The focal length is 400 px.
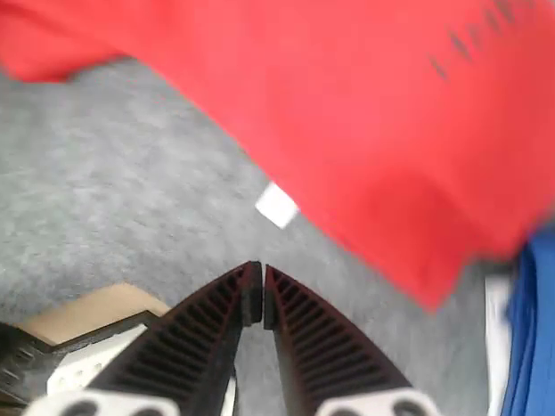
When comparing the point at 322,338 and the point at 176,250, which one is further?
the point at 176,250

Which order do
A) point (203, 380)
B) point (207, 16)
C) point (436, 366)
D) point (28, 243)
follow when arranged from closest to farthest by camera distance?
point (203, 380) → point (207, 16) → point (28, 243) → point (436, 366)

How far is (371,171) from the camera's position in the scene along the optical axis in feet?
0.646

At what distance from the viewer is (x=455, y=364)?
238 mm

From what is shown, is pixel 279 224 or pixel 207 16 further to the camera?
pixel 279 224

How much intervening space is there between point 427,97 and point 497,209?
0.225 ft

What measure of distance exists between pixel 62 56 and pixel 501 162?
0.684ft

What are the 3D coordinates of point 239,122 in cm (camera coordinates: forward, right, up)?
(19.0, -1.8, 4.0)

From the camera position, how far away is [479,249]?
208mm

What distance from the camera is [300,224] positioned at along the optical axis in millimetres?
208

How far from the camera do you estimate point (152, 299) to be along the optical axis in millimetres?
218

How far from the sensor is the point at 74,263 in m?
0.210

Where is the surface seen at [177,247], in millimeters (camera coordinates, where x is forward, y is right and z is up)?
(209, -52, -20)

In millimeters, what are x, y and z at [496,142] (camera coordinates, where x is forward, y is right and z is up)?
(191, 105, 32)

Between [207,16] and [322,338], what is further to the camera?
[207,16]

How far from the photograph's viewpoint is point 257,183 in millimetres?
201

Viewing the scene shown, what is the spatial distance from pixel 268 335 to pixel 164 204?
9.3 cm

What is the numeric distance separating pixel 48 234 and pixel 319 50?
0.523ft

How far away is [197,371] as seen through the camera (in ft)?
0.282

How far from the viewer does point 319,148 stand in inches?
7.65

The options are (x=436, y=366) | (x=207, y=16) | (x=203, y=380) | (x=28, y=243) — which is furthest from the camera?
(x=436, y=366)

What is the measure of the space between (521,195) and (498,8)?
89 millimetres

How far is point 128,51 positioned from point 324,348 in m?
0.151
